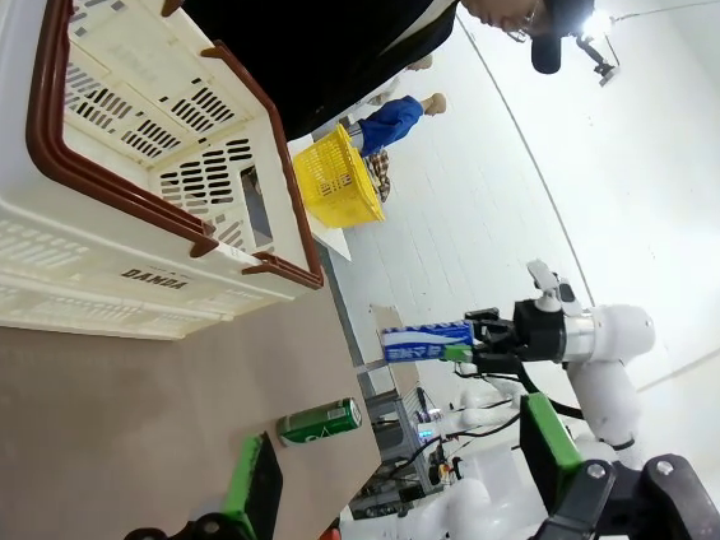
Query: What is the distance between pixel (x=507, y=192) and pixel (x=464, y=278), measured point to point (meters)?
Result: 1.06 m
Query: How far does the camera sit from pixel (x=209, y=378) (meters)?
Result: 0.57 m
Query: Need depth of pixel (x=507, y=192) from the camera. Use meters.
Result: 4.80 m
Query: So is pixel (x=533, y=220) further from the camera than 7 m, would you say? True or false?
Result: false
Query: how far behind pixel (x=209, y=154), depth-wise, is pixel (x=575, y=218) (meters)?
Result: 3.91 m
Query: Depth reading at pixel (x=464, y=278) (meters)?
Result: 4.84 m
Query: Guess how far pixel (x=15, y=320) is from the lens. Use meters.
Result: 0.29 m
